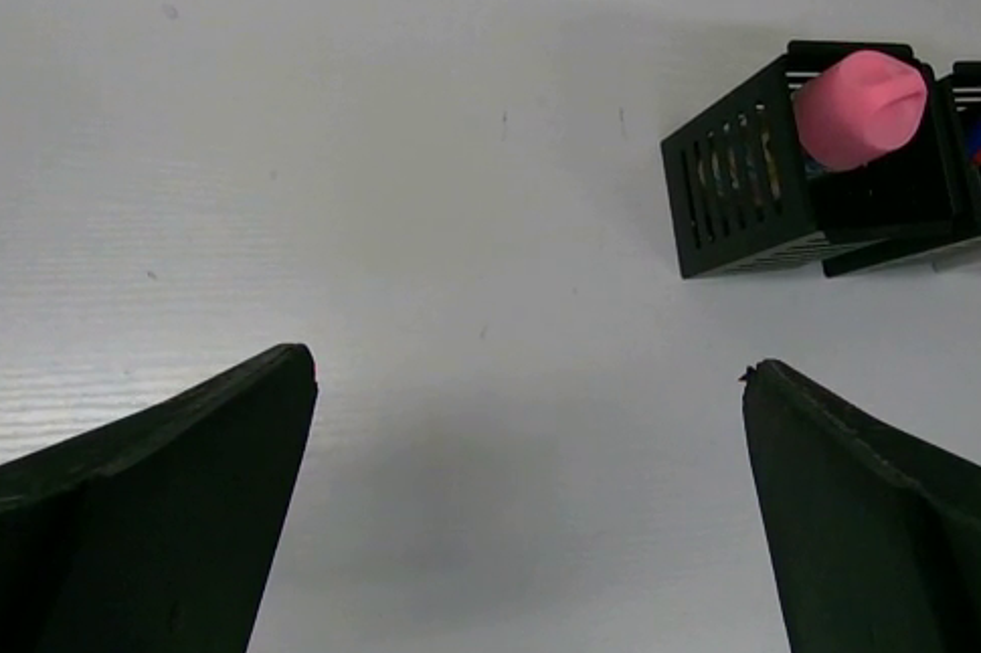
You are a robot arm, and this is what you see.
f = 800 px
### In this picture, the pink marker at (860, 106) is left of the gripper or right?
right

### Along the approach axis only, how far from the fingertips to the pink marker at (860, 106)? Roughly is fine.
~16 centimetres

